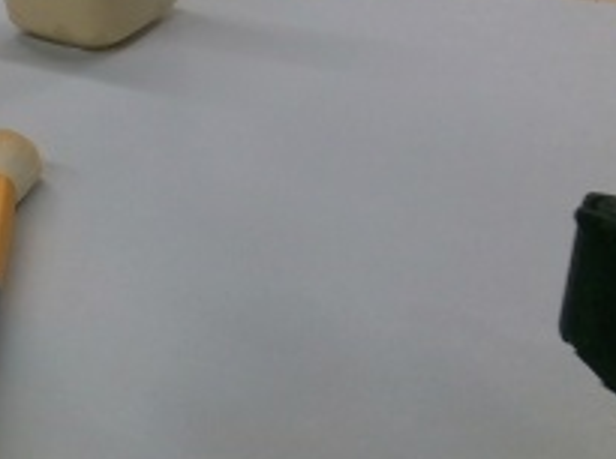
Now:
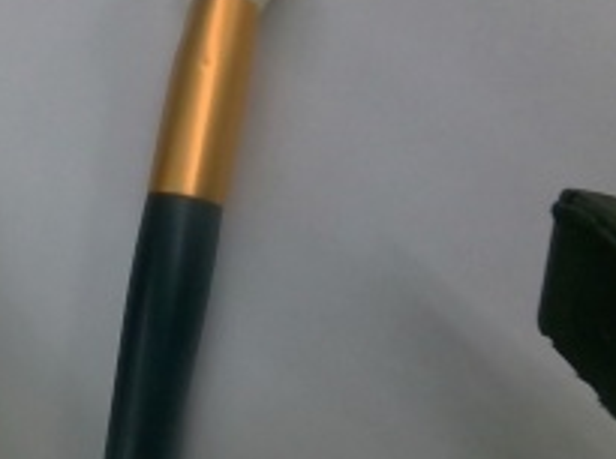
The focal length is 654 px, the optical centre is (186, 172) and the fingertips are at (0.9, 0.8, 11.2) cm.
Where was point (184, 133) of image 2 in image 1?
out of view
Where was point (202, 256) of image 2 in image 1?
out of view
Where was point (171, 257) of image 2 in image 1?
out of view
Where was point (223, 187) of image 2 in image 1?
[3, 283]
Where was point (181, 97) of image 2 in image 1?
out of view
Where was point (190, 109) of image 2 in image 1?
out of view
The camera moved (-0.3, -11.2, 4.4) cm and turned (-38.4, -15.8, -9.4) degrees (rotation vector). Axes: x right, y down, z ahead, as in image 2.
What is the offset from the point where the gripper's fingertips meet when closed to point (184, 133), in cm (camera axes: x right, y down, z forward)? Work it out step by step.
In image 1: out of view, so can't triangulate
Depth ≈ 13.8 cm
Right of the camera = (x − centre x) × depth / focal length = (184 − 186) × 13.8 / 654 = 0.0 cm
Down from the camera = (y − centre y) × depth / focal length = (133 − 172) × 13.8 / 654 = -0.8 cm
Offset = (right, down, depth) − fingertips = (0.0, -0.8, 13.8) − (0.9, 0.8, 11.2) = (-0.9, -1.6, 2.6) cm
Between the fingers? no
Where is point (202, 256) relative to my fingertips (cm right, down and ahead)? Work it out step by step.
In image 1: out of view, so can't triangulate
Depth ≈ 13.5 cm
Right of the camera = (x − centre x) × depth / focal length = (202 − 186) × 13.5 / 654 = 0.3 cm
Down from the camera = (y − centre y) × depth / focal length = (256 − 172) × 13.5 / 654 = 1.7 cm
Offset = (right, down, depth) − fingertips = (0.3, 1.7, 13.5) − (0.9, 0.8, 11.2) = (-0.6, 0.9, 2.3) cm
Between the fingers? no
